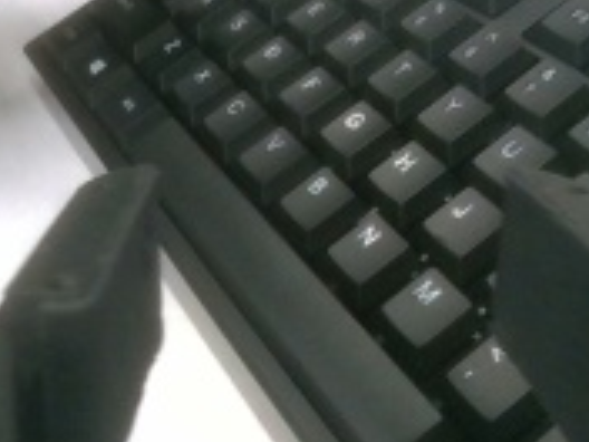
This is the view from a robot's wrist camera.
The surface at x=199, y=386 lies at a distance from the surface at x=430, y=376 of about 0.057 m.
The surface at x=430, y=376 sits 0.144 m from the camera.
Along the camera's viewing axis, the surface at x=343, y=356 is 0.148 m out.
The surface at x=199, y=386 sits 0.173 m from the camera.
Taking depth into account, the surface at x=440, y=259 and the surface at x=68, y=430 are 0.101 m apart.
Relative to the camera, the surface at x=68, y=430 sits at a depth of 0.071 m.
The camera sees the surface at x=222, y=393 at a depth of 0.170 m.
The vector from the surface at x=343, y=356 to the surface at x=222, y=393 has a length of 0.037 m.
